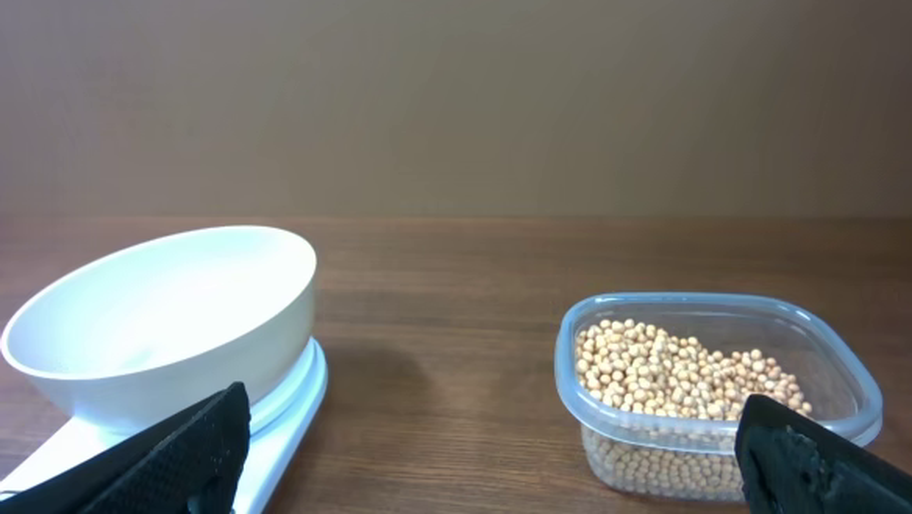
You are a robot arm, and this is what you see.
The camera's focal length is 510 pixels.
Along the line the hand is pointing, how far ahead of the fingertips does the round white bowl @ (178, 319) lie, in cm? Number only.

23.5

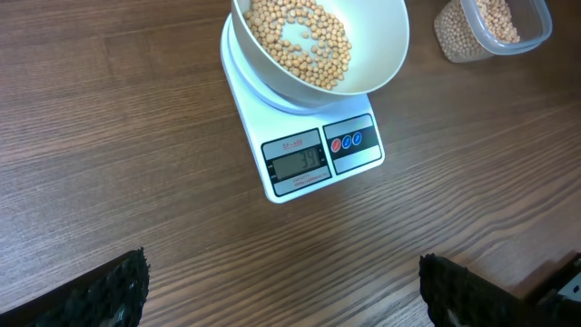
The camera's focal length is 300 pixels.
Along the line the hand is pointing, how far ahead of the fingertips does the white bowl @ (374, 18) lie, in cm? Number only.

26.7

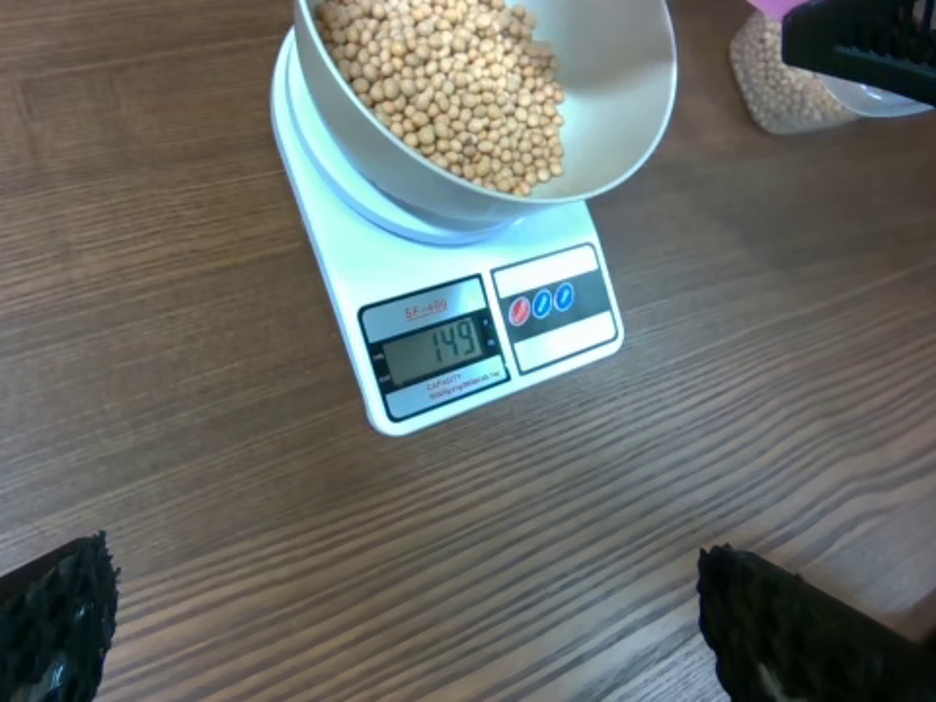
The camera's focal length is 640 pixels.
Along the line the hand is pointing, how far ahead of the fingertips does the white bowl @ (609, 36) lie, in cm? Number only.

26.4

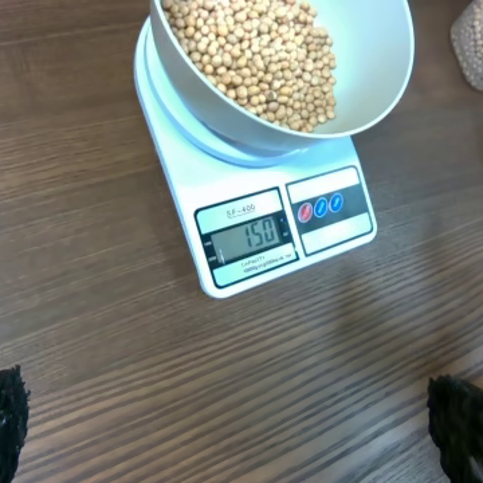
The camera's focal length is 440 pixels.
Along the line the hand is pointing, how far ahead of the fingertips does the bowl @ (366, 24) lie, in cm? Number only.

26.4

